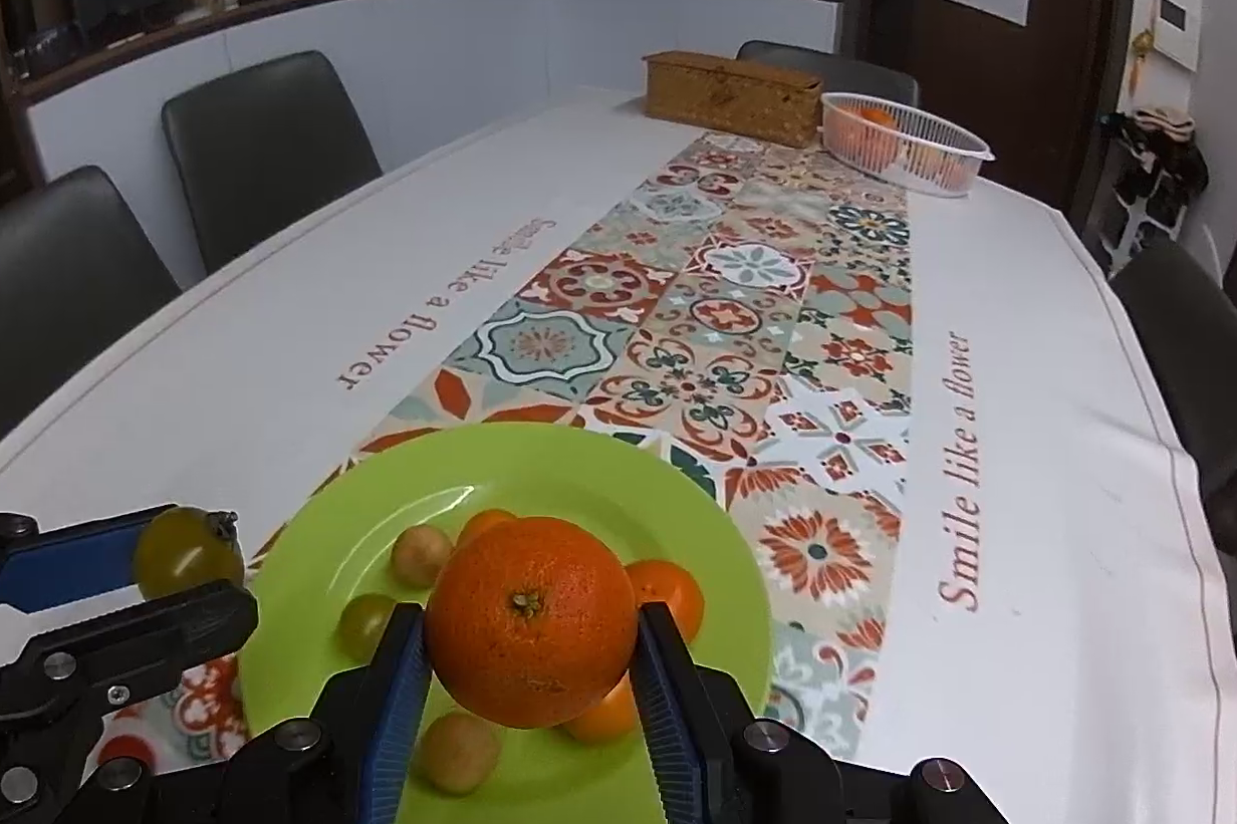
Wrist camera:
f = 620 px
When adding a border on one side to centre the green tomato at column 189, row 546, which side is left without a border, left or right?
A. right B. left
A. right
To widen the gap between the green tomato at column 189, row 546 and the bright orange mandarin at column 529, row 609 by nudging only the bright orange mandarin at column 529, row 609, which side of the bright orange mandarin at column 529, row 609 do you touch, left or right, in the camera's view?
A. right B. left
B. left
